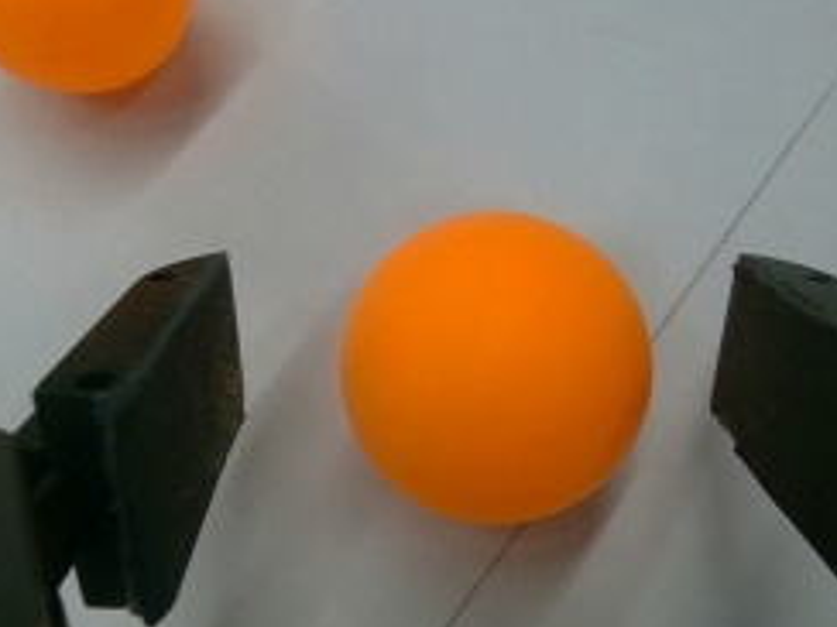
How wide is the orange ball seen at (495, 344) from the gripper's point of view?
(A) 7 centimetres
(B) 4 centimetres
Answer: (B)
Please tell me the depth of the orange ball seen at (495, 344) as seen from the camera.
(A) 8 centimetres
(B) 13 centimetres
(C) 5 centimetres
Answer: (A)
